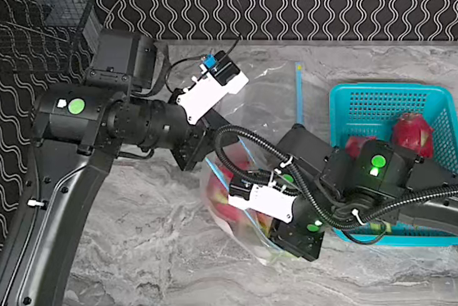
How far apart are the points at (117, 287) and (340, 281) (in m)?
0.41
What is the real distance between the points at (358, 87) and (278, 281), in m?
0.42
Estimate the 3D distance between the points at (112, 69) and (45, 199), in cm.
15.4
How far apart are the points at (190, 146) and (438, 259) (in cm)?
55.6
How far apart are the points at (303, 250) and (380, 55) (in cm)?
70.8
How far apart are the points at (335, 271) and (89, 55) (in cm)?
85.2
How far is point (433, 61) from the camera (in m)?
1.20
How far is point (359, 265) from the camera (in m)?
0.88
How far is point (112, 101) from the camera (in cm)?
46.1
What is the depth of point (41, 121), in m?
0.44
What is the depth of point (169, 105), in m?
0.58
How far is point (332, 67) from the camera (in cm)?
118.0
